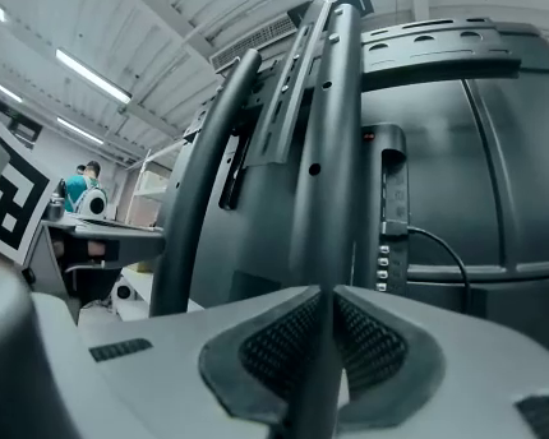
Q: Find the depth of the point at (x=499, y=230).
A: Roughly 5in.
Q: in the picture how much farther away the point at (x=291, y=184) is than the point at (x=455, y=259)
A: Roughly 5in.
Q: Which one is farther, camera-wise: the point at (x=188, y=319) or the point at (x=438, y=253)?
A: The point at (x=438, y=253).
Q: If you stretched a string from the point at (x=470, y=290) straight to the point at (x=499, y=230), how long would it be?
A: Roughly 3in.
Q: what is distance of the point at (x=470, y=290) to the camera
A: Roughly 5in.
